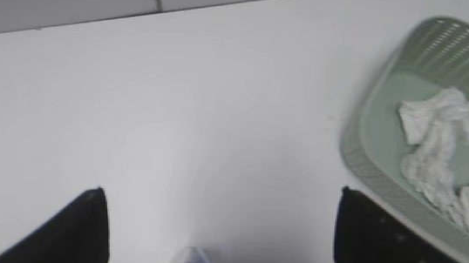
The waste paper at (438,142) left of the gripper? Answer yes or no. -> no
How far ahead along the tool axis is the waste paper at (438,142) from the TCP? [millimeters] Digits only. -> 277
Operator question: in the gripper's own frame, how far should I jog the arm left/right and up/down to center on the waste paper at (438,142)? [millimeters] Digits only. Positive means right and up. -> (212, -103)
